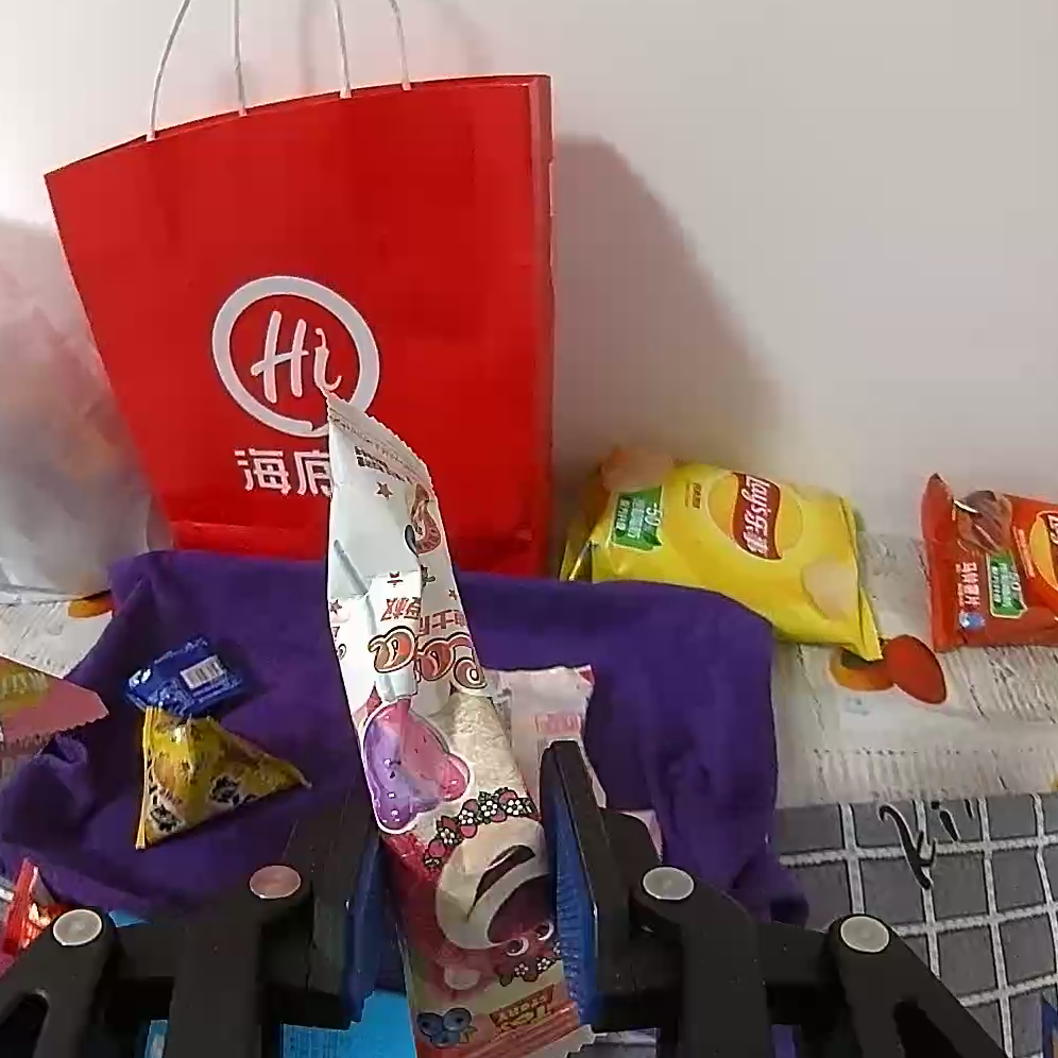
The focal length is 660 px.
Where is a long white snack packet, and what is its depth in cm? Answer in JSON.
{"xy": [456, 806], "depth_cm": 9.3}
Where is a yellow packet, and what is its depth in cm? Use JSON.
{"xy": [774, 547], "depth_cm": 34.3}
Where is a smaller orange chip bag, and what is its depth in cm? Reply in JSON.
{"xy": [1022, 572], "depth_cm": 31.6}
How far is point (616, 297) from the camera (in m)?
0.34
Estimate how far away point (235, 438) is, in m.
0.32
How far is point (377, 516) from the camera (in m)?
0.10
